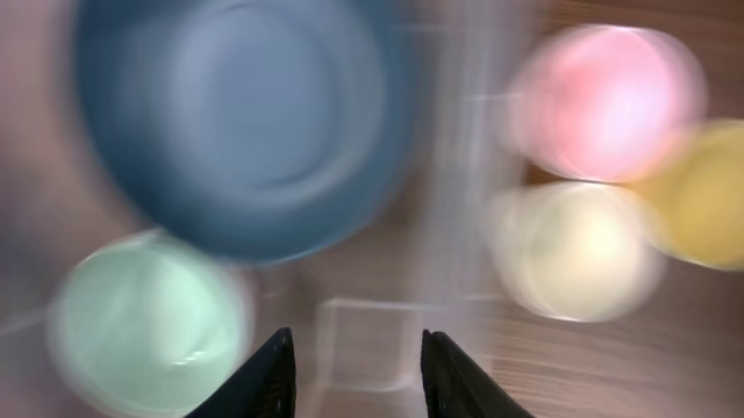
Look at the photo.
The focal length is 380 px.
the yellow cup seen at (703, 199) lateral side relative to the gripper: Right.
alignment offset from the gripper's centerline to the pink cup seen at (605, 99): 5.2 in right and 1.6 in up.
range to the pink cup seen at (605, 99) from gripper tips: 7.8 in.
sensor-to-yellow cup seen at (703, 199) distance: 8.4 in.
